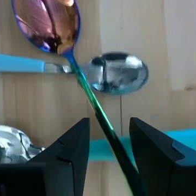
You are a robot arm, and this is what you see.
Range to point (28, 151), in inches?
roughly 4.5in
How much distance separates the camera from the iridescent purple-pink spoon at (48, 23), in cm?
roughly 11.1cm
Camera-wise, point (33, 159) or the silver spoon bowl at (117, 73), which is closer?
point (33, 159)
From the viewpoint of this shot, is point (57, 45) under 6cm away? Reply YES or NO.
NO
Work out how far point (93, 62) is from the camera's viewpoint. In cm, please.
roughly 11.2cm
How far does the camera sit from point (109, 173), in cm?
roughly 11.3cm
